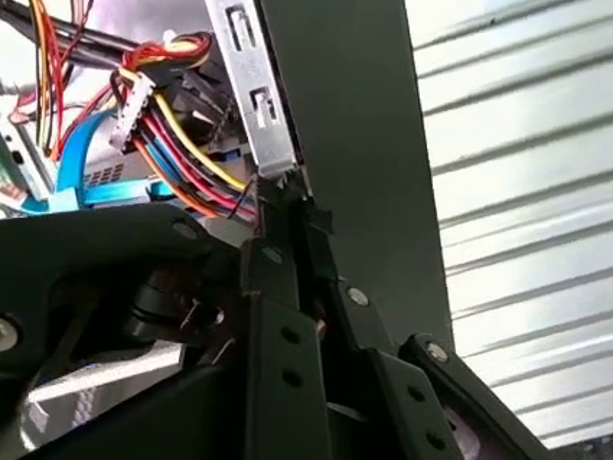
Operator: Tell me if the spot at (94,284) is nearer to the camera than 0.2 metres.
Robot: yep
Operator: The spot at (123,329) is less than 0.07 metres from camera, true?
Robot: nope
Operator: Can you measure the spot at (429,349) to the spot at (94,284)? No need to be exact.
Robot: 0.07 metres
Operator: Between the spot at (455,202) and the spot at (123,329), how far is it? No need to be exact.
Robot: 0.32 metres
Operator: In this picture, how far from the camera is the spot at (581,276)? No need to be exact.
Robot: 0.43 metres
